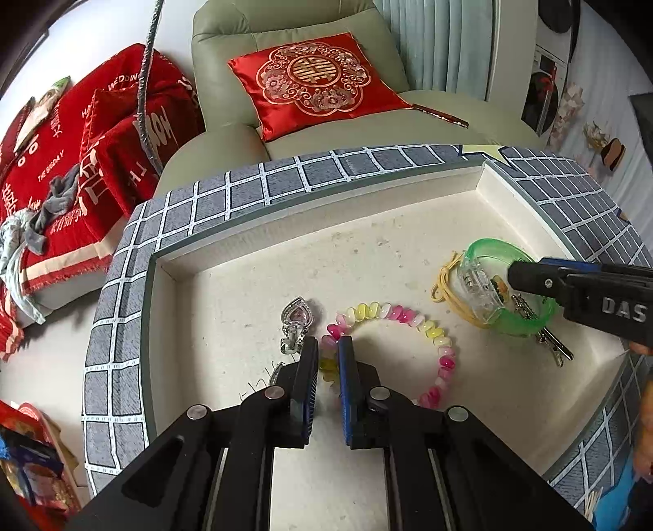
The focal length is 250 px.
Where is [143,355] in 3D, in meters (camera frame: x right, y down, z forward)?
(-0.101, 0.042, 0.105)

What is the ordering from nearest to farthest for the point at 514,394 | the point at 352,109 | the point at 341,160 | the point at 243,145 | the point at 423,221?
the point at 514,394, the point at 423,221, the point at 341,160, the point at 243,145, the point at 352,109

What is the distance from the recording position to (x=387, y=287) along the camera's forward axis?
0.499ft

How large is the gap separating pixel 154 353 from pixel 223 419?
0.08 metres

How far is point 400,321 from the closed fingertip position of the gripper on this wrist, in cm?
4.3

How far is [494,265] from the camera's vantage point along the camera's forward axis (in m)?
0.15

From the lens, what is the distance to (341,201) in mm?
171

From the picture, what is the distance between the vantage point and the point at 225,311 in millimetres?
152

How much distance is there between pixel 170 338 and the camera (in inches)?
5.31

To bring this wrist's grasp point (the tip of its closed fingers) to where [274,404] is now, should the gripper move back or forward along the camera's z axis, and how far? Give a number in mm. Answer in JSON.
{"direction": "back", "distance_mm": 60}

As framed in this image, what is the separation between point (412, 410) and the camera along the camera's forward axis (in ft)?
0.22

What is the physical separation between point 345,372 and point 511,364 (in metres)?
0.11

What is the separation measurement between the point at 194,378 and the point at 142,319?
4.7cm

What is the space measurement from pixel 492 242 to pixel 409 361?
0.338ft

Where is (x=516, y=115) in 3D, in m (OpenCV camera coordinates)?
(0.801, -0.698, 0.676)

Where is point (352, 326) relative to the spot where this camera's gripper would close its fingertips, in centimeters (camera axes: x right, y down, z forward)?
(1.3, -0.9, 0.8)

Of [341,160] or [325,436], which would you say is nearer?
[325,436]

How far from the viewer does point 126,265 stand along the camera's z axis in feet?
0.62

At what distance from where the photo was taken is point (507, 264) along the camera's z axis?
154 millimetres

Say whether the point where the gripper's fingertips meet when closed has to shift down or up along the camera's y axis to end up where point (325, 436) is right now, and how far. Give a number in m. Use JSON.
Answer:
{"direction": "down", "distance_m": 0.043}

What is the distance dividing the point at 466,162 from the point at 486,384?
7.09 inches

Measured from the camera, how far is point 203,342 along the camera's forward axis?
141mm

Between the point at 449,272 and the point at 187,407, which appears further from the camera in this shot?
the point at 449,272

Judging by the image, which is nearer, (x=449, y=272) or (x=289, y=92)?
(x=449, y=272)

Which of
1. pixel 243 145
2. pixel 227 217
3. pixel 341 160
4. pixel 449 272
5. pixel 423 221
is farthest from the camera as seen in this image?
pixel 243 145

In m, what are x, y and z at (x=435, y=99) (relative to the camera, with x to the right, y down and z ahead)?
(0.331, -0.562, 0.586)

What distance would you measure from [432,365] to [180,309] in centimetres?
16.5
